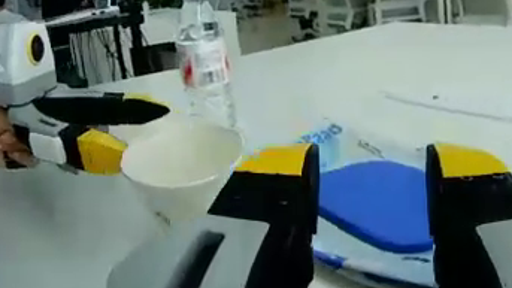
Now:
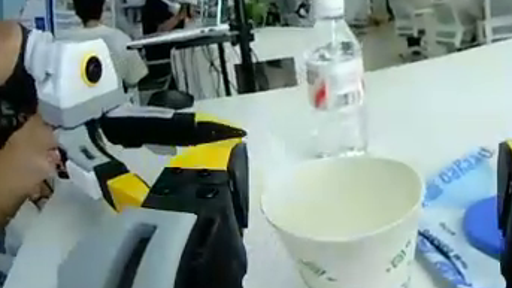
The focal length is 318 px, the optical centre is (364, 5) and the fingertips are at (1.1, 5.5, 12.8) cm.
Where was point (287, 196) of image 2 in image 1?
[142, 158]
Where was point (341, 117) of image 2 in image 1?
[207, 94]
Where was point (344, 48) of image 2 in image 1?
[207, 29]
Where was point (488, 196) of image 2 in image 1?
[333, 168]
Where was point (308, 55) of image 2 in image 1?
[176, 36]
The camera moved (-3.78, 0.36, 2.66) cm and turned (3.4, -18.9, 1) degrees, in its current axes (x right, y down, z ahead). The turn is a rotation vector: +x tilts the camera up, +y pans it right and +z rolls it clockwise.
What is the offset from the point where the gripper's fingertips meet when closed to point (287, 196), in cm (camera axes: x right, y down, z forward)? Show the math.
Match in image 1: (142, 158)
Lens distortion: too large to triangulate
Depth by eye ~ 14.0 cm
Right of the camera ~ -4.0 cm
Down from the camera ~ 9.9 cm
From the fingertips = (right, down, depth) - fingertips = (-4.0, 9.9, 14.0) - (1.1, 5.5, 12.8) = (-5.1, 4.4, 1.2) cm
Between the fingers? no
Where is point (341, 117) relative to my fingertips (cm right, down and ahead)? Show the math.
Match in image 1: (207, 94)
Lens distortion: too large to triangulate
Depth by eye ~ 31.9 cm
Right of the camera ~ -2.5 cm
Down from the camera ~ 11.7 cm
From the fingertips = (right, down, depth) - fingertips = (-2.5, 11.7, 31.9) - (1.1, 5.5, 12.8) = (-3.6, 6.2, 19.1) cm
Between the fingers? no
